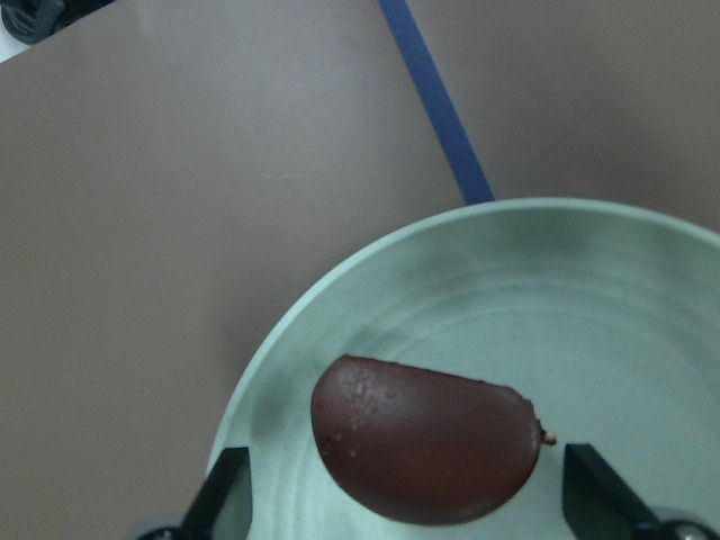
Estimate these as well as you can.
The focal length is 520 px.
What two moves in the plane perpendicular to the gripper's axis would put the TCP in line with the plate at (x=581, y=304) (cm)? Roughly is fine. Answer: You'd move 6 cm to the right and 5 cm up.
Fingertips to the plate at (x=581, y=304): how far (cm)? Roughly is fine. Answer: Around 7 cm, I'd say.
